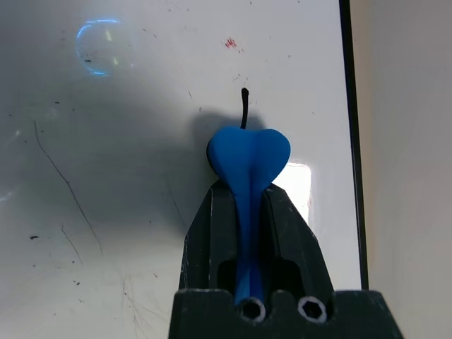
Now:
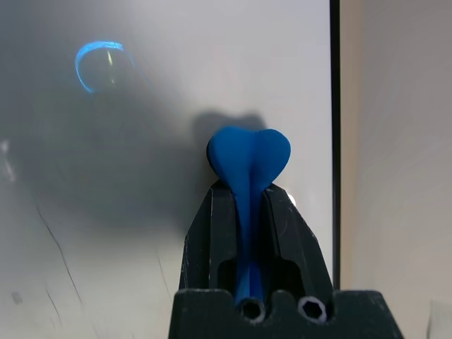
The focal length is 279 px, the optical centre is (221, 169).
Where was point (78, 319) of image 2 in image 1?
[114, 268]
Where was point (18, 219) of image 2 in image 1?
[48, 174]
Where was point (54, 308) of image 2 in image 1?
[90, 258]
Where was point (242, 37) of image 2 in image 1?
out of view
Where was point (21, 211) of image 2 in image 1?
[50, 165]
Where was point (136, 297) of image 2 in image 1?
[166, 245]
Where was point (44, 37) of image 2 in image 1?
out of view
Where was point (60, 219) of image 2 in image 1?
[87, 172]
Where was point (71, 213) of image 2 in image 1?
[97, 165]
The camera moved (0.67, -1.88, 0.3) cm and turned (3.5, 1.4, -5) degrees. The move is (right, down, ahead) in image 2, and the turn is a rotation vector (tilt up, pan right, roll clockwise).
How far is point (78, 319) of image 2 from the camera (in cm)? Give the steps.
Same point in image 1: (114, 268)
Lens distortion: small
With the camera's turn undone = (114, 268) rotated by (-3.5, -1.4, 5) degrees = (94, 278)
Parallax in y = 278 - 319 = -41 px
Pixels from centre = 278 - 169 = 109 px
Depth = (focal length * move down - pixels from centre * move ahead) / parallax = (279 * (-1.88) - 109 * 0.3) / (-41) = (-524.52 - 32.7) / (-41) = -557.22 / (-41) = 13.6 cm
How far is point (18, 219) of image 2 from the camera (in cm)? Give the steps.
Same point in image 1: (48, 174)
Lens distortion: small
With the camera's turn undone = (48, 174) rotated by (-3.5, -1.4, 5) degrees = (38, 176)
Parallax in y = 176 - 219 = -43 px
Pixels from centre = 176 - 169 = 7 px
Depth = (focal length * move down - pixels from centre * move ahead) / parallax = (279 * (-1.88) - 7 * 0.3) / (-43) = (-524.52 - 2.1) / (-43) = -526.62 / (-43) = 12.2 cm
